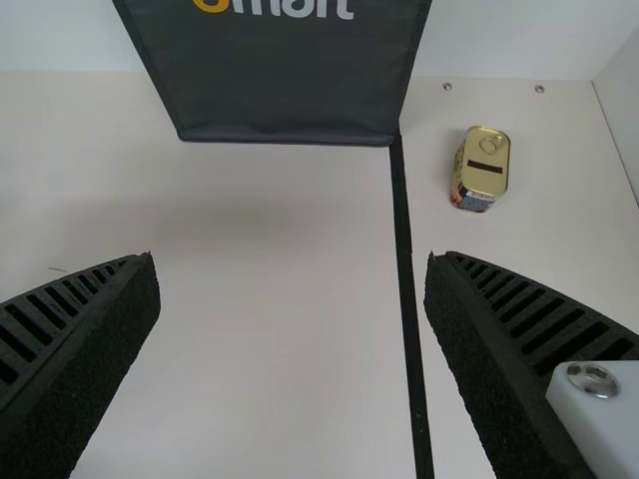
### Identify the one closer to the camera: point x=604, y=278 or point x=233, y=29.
point x=233, y=29

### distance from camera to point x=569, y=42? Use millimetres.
544 mm

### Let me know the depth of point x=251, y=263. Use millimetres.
464 mm

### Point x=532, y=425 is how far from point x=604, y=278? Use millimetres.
511 mm

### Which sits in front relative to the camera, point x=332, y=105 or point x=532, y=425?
point x=532, y=425

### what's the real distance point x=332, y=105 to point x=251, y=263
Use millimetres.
217 mm

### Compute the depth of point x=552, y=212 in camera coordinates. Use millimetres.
503 mm

